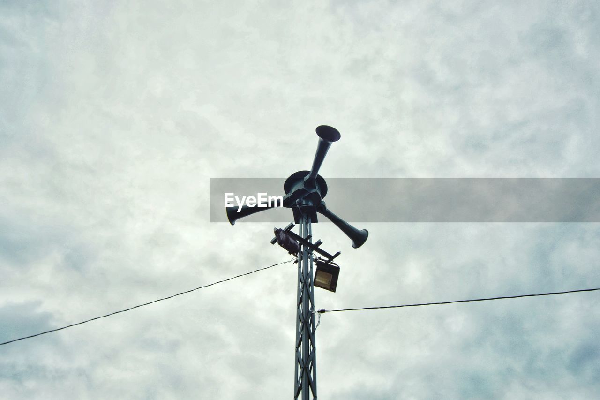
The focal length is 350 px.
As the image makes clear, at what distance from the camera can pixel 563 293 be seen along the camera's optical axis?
6957 millimetres

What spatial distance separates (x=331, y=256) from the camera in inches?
286

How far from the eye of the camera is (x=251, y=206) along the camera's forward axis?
8367mm

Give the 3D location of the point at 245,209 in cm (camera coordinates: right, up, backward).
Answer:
(-132, -23, -847)

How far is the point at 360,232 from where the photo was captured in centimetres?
842

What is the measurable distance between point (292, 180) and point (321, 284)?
2.55m

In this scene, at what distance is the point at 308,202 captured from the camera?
783cm

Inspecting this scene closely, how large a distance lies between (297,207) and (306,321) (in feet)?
8.53

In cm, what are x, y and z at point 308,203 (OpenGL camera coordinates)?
(19, -7, -782)

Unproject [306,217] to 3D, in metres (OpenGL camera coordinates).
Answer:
(0.15, -0.40, -7.91)

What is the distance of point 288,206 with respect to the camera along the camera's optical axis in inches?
317

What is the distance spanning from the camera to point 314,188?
7.88 metres

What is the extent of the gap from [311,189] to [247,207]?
1.69 metres

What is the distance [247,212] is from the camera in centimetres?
847

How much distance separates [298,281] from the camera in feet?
22.4
